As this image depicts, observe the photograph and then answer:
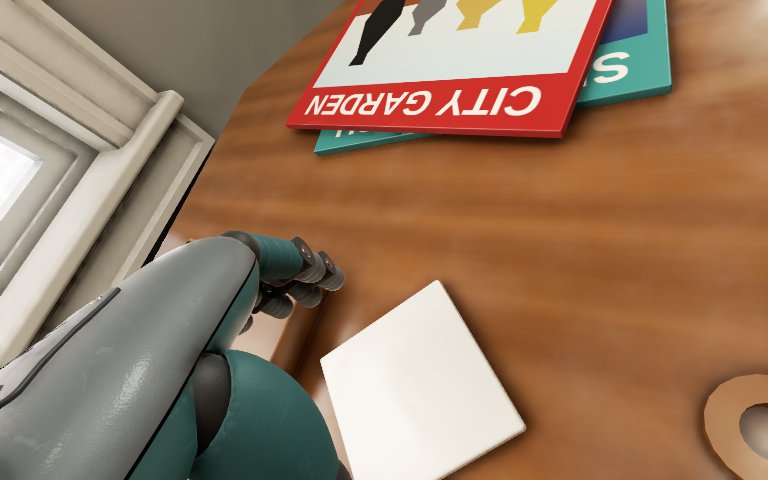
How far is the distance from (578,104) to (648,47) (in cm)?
5.4

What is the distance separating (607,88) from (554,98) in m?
0.03

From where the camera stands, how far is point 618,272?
22.0 cm

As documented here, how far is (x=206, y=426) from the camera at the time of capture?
8.5cm

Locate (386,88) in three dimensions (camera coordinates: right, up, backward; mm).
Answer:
(2, 140, -377)

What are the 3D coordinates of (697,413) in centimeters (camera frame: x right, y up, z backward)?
(13.7, -7.6, -17.8)

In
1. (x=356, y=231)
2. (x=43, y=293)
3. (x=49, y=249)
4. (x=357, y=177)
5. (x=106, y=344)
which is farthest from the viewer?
(x=49, y=249)

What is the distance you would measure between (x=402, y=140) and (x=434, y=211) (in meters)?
0.09

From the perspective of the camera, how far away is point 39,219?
57.0cm

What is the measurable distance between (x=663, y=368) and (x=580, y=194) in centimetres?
10.7

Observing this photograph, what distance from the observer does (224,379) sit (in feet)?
0.30

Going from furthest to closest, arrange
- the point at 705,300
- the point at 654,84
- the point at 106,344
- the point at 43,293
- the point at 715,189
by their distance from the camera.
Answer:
1. the point at 43,293
2. the point at 654,84
3. the point at 715,189
4. the point at 705,300
5. the point at 106,344

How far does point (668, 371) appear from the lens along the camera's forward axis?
0.623 feet

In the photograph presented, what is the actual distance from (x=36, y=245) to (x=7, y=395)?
64.5 cm

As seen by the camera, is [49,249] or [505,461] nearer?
[505,461]

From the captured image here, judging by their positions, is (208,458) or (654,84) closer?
(208,458)

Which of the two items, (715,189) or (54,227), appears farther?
(54,227)

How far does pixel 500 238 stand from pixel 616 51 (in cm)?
15.2

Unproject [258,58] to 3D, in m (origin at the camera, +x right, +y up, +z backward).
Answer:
(-0.229, 0.331, -0.744)

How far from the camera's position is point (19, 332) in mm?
475

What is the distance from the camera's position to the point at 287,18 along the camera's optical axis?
0.79 meters

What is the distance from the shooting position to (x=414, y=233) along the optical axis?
302 millimetres

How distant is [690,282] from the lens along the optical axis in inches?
7.95
